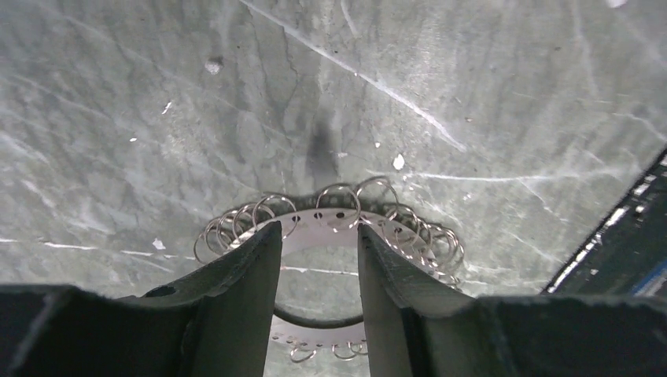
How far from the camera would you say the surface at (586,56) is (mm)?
143 mm
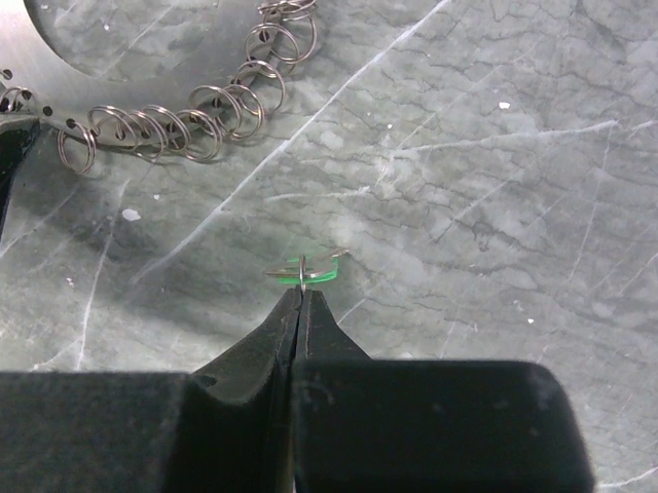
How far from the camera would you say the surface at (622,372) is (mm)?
205 mm
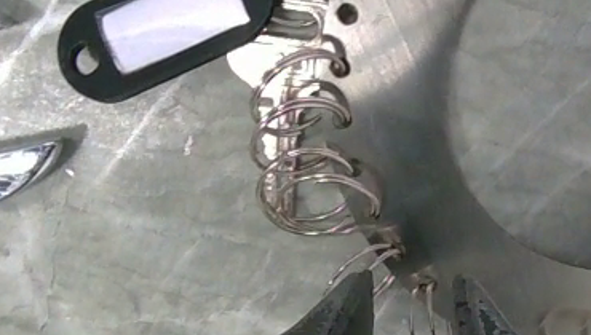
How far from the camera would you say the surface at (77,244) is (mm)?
182 mm
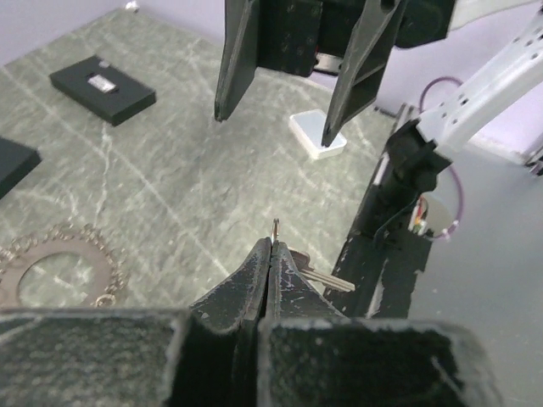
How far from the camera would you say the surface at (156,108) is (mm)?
689 mm
